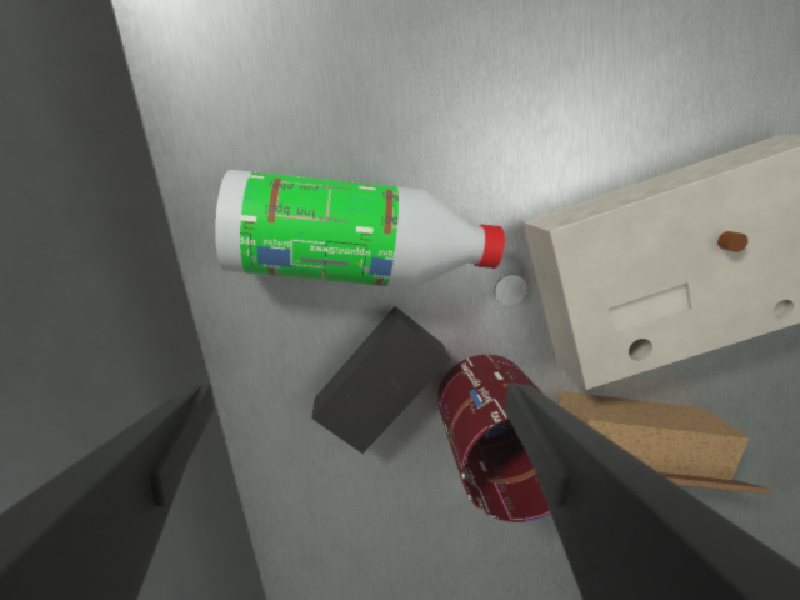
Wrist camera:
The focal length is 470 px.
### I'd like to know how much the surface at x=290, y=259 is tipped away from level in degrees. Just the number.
28

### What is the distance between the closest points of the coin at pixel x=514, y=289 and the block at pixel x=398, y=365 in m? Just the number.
0.06

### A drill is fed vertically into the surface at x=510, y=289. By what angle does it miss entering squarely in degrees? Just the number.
0

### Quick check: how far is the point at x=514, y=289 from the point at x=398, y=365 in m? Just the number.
0.11

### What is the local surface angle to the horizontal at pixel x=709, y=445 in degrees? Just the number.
0

